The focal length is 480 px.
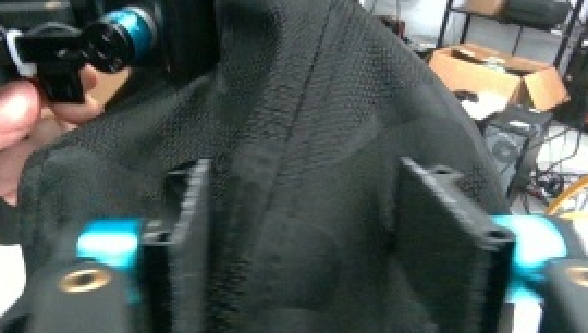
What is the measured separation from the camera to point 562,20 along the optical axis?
2.818 metres

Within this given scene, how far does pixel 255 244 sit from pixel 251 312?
0.018m

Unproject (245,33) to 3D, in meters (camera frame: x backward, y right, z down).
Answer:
(-0.146, -0.015, -0.041)

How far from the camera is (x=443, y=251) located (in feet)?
0.314

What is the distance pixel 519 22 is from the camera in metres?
2.945

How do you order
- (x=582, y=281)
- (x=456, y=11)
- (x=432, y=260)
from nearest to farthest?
(x=582, y=281)
(x=432, y=260)
(x=456, y=11)

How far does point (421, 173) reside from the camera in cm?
12.0

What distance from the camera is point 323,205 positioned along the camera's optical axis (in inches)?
5.35

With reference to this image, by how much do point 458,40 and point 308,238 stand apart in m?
3.480

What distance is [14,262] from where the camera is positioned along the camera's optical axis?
44.0 cm

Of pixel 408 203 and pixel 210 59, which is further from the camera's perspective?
pixel 210 59

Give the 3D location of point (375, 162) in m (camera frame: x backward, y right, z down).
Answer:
(-0.146, 0.024, -0.001)

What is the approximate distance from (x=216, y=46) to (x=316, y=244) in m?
0.071

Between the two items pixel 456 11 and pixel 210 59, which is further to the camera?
pixel 456 11

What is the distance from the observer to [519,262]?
0.084 meters

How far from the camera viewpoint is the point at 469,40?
3.294m

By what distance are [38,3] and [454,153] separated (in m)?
0.141

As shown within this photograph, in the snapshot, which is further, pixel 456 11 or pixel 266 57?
pixel 456 11

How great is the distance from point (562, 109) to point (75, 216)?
3041 millimetres

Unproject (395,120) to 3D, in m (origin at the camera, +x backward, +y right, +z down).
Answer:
(-0.151, 0.031, -0.014)

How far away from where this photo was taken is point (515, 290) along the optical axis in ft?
0.278

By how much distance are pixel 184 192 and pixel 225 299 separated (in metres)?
0.037

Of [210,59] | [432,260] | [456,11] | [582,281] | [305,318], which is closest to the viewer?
[582,281]
